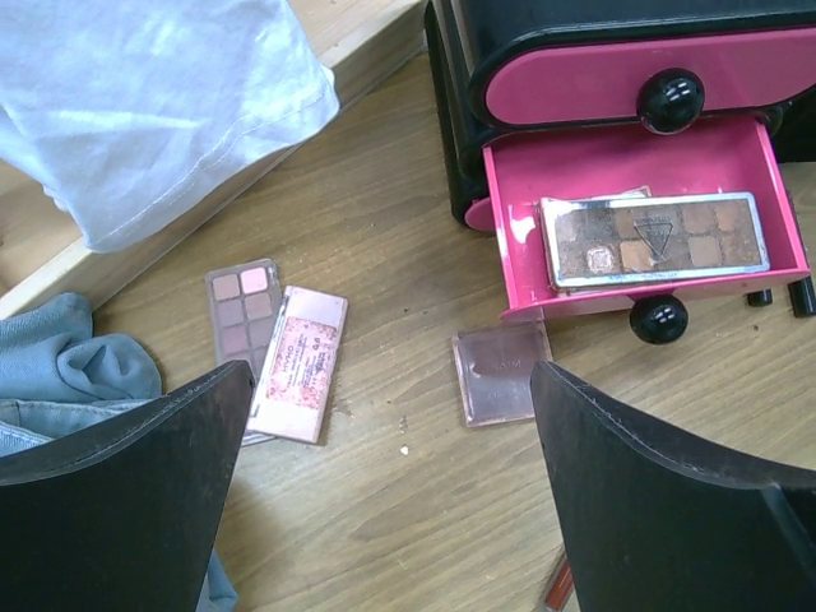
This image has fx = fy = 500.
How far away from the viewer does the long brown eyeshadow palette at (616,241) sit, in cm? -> 30 centimetres
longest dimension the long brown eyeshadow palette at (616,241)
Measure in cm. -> 13 centimetres
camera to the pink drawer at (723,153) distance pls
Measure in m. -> 0.32 metres
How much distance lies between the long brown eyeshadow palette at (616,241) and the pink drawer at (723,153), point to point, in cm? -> 10 centimetres
